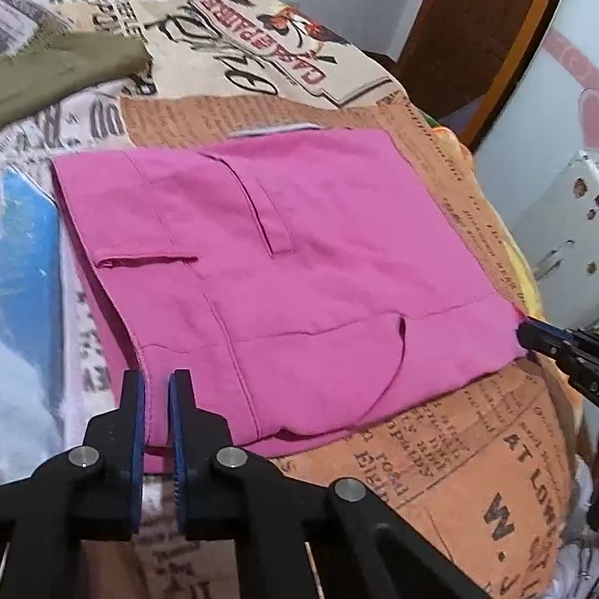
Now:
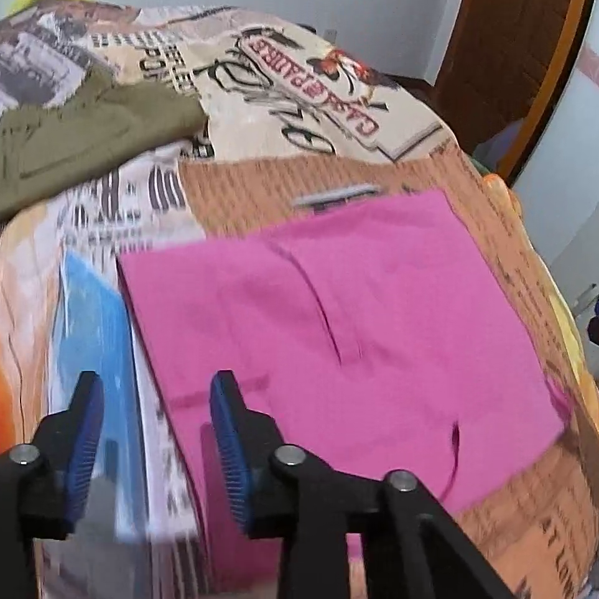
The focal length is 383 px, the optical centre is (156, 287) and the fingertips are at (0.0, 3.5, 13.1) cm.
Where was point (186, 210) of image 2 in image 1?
[124, 137]
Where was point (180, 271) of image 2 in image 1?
[112, 167]
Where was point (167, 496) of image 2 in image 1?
[83, 372]
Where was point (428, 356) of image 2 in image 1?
[369, 261]
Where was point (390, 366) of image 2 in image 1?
[326, 263]
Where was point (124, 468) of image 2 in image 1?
[42, 350]
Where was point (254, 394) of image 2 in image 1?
[181, 267]
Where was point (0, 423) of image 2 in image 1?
out of view
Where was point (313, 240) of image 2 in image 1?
[248, 158]
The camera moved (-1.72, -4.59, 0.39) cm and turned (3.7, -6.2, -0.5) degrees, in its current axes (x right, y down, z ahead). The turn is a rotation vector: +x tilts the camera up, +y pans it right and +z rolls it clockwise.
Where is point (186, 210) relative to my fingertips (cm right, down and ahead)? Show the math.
Same point in image 1: (124, 137)
Lens distortion: too large to triangulate
Estimated depth ≈ 32.0 cm
Right of the camera = (x − centre x) × depth / focal length = (186 − 156) × 32.0 / 383 = 2.5 cm
Down from the camera = (y − centre y) × depth / focal length = (210 − 287) × 32.0 / 383 = -6.4 cm
From the fingertips = (right, down, depth) − fingertips = (2.5, -6.4, 32.0) − (0.0, 3.5, 13.1) = (2.5, -9.9, 18.9) cm
Would the fingertips close on that exact spot? no
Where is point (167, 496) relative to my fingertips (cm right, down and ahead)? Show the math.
Same point in image 1: (83, 372)
Lens distortion: too large to triangulate
Estimated depth ≈ 15.2 cm
Right of the camera ≈ 0.5 cm
Down from the camera ≈ 9.3 cm
From the fingertips = (right, down, depth) − fingertips = (0.5, 9.3, 15.2) − (0.0, 3.5, 13.1) = (0.5, 5.8, 2.1) cm
Would the fingertips close on that exact spot? no
